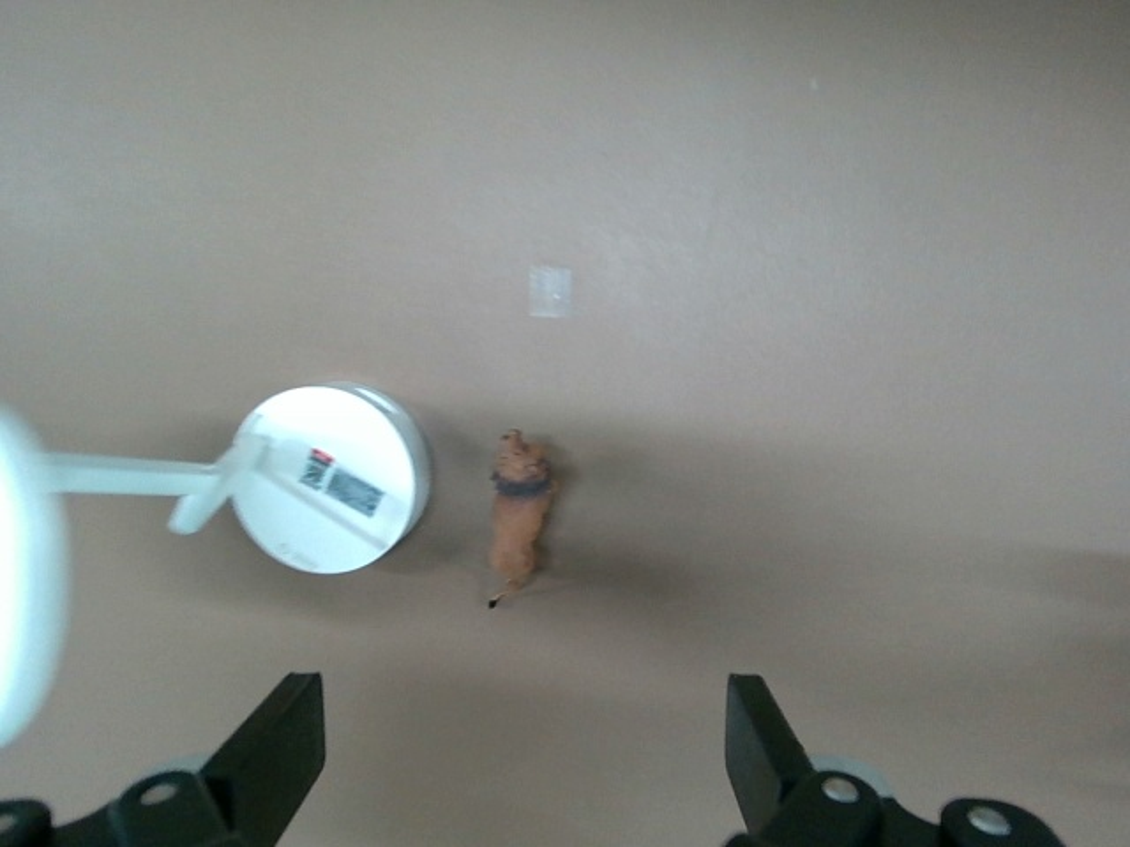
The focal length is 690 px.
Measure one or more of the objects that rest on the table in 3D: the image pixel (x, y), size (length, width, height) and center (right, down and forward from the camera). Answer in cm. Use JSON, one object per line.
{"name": "brown dog figurine", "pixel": [525, 486], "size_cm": [10.5, 3.2, 7.6], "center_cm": [-2.3, 5.4, 40.5]}

